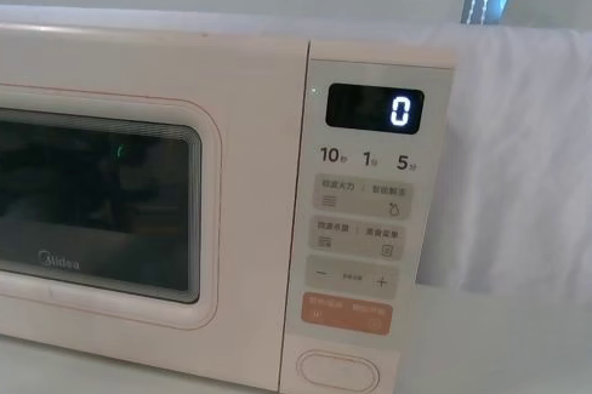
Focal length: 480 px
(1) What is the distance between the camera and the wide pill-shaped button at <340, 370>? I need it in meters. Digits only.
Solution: 0.333
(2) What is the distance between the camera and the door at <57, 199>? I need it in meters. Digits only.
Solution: 0.343
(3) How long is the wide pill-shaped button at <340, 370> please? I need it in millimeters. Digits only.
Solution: 58
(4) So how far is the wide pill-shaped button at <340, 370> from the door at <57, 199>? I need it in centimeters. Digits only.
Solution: 23.5
